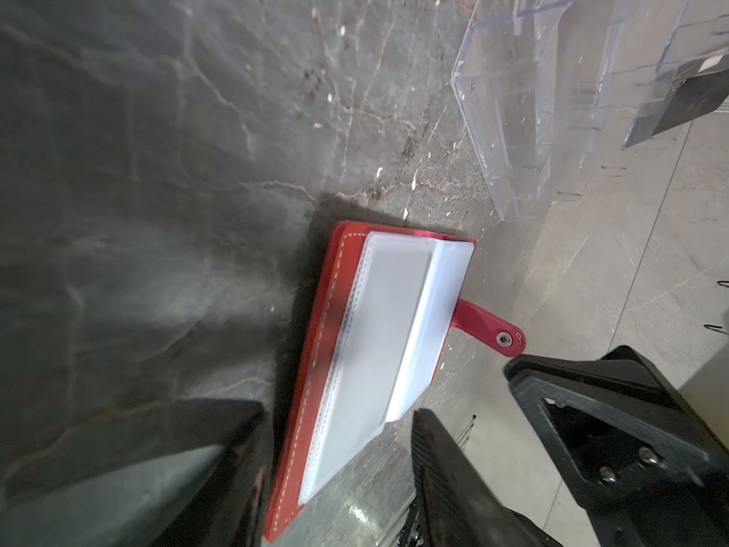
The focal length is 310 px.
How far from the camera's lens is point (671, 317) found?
2.055ft

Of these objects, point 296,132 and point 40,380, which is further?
point 296,132

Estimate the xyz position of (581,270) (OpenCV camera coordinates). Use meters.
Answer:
(0.464, -0.009, 0.697)

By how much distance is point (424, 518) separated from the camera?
8.6cm

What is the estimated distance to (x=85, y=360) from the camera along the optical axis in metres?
0.050

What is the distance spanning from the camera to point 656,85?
7.56 inches

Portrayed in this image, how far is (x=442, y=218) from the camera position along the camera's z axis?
17.0cm

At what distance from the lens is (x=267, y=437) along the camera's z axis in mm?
87

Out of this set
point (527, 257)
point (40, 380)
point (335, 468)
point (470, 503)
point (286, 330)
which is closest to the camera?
point (40, 380)

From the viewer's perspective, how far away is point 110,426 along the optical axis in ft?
0.187

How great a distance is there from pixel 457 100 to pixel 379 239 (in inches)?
3.34

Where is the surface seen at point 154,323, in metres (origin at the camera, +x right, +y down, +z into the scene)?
(-0.042, 0.009, 0.058)

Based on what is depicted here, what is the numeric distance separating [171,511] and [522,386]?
6.55 inches

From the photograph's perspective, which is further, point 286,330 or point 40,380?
point 286,330

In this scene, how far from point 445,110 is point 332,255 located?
0.090 metres

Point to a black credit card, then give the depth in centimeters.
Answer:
[701, 90], 21.1 centimeters

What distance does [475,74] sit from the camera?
141 mm
